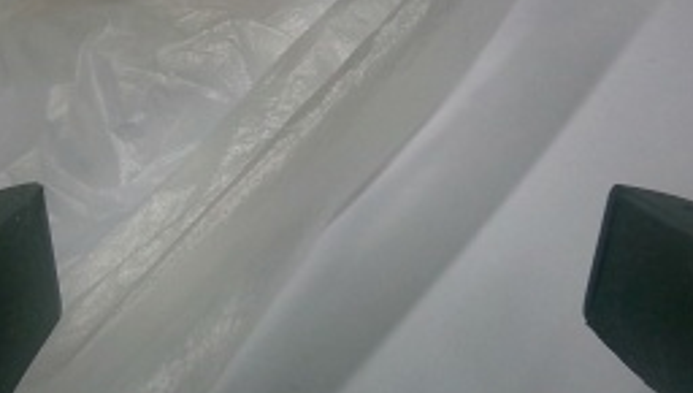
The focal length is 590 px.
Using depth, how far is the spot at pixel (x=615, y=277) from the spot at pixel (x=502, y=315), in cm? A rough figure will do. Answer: Approximately 6 cm
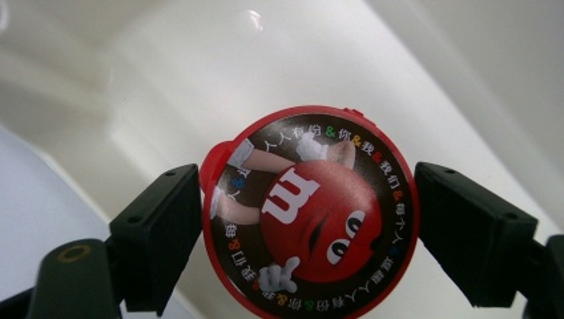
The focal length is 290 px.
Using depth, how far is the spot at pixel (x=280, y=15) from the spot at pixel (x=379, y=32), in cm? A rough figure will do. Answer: Approximately 6 cm
